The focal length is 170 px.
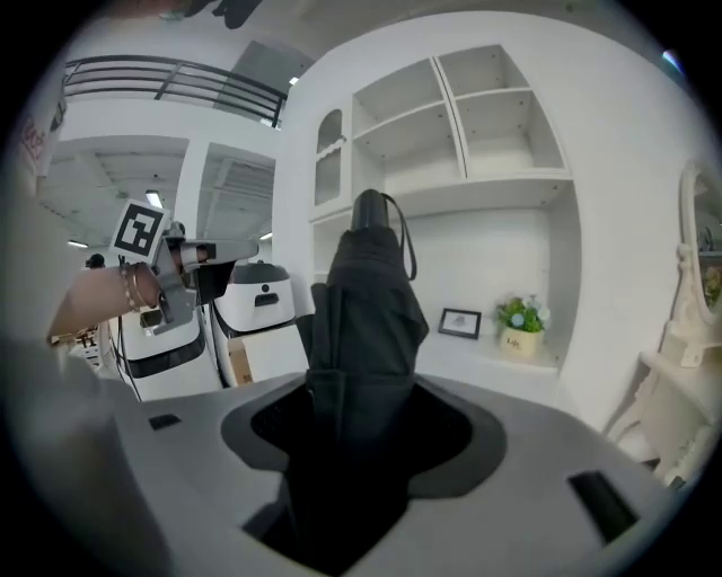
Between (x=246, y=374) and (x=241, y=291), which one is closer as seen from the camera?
(x=246, y=374)

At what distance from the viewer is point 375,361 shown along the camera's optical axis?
0.262 feet

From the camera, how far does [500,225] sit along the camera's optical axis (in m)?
0.51

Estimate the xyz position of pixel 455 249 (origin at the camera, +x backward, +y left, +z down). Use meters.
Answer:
(-0.630, -0.374, -0.161)

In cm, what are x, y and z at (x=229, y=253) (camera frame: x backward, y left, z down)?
(-19.4, 18.0, -4.9)

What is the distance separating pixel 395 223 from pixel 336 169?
0.36 meters

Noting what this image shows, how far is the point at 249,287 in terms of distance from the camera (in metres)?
0.90

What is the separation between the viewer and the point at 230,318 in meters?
0.84

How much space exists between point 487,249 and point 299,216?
51.29 inches

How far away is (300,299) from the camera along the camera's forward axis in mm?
1379

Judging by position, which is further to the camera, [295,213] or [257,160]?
[257,160]

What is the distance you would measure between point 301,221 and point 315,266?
669 millimetres

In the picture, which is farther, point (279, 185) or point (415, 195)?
point (279, 185)

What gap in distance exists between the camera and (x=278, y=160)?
4.958 feet

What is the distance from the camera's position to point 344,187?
61.4 cm

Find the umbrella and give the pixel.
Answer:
(368, 294)

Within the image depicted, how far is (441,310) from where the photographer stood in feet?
2.27

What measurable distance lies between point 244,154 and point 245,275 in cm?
164.7
